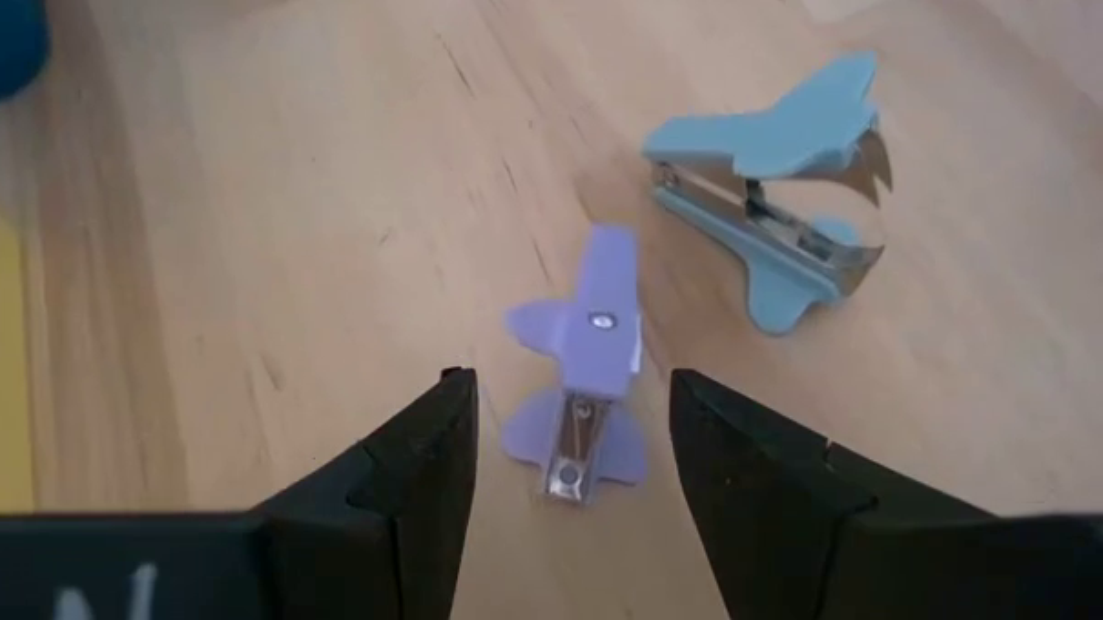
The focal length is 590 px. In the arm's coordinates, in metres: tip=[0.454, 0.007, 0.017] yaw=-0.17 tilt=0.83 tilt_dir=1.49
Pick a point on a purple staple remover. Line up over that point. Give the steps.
Purple staple remover: at (578, 360)
Going straight down, the gripper lands at: (579, 400)
Offset right in the picture ≈ 0.001 m
Offset up in the picture ≈ 0.001 m
Picture right, in the arm's axes = (cos(yaw), sin(yaw)) = (cos(-0.17), sin(-0.17)) = (0.986, -0.169)
Picture up, in the arm's axes = (-sin(yaw), cos(yaw)) = (0.169, 0.986)
Move = offset right × picture right + offset up × picture up = 0.001 × (0.986, -0.169) + 0.001 × (0.169, 0.986) = (0.001, 0.001) m
New position = tip + move = (0.454, 0.007) + (0.001, 0.001) = (0.455, 0.008) m
Distance to move = √(0.001² + 0.001²) = 0.001 m
Lined up before the move (within 0.02 m)? 0.001 < 0.02, so yes
